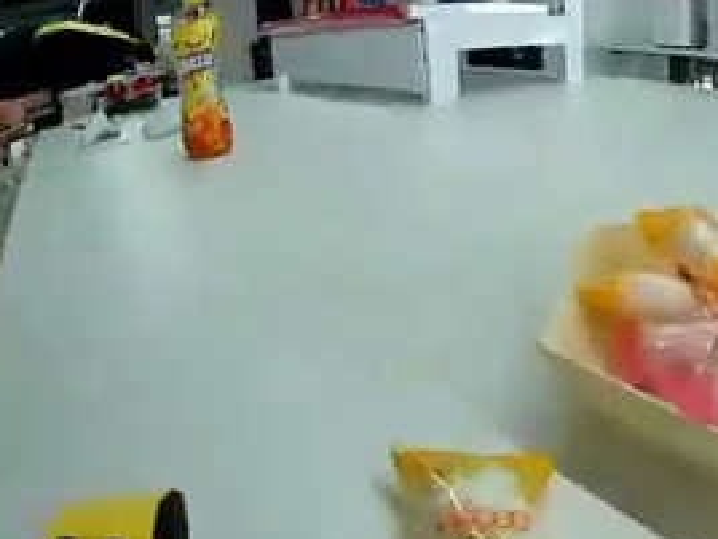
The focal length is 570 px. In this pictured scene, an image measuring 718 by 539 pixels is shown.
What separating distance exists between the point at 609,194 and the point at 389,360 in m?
0.26

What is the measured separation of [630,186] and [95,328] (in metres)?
0.41

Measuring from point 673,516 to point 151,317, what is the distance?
278 mm

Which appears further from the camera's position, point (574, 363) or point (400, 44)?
point (400, 44)

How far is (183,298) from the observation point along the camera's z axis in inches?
13.05

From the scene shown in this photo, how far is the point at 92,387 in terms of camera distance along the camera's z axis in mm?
250

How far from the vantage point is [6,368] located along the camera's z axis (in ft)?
0.89

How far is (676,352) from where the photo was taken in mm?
171

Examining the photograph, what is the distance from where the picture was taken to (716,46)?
1964 mm

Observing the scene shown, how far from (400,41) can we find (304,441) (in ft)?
2.80

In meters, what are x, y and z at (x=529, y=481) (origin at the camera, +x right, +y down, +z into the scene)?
(0.047, 0.063, 0.151)

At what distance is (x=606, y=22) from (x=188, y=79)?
2.67m

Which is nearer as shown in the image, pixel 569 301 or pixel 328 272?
pixel 569 301

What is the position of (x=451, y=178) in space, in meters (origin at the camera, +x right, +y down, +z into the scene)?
(0.082, -0.082, 0.498)

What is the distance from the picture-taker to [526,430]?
0.19 m

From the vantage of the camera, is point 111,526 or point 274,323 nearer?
point 111,526

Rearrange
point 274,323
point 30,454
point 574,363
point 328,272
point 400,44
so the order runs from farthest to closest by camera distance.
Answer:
point 400,44
point 328,272
point 274,323
point 30,454
point 574,363

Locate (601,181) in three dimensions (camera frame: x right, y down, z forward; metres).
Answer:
(0.205, -0.075, 0.446)

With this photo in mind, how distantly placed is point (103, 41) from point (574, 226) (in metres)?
0.31

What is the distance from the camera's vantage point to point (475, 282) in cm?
30.4

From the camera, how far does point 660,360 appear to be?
0.570ft

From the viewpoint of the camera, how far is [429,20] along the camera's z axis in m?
0.85

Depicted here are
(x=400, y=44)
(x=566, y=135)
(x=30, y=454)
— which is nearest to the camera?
(x=30, y=454)
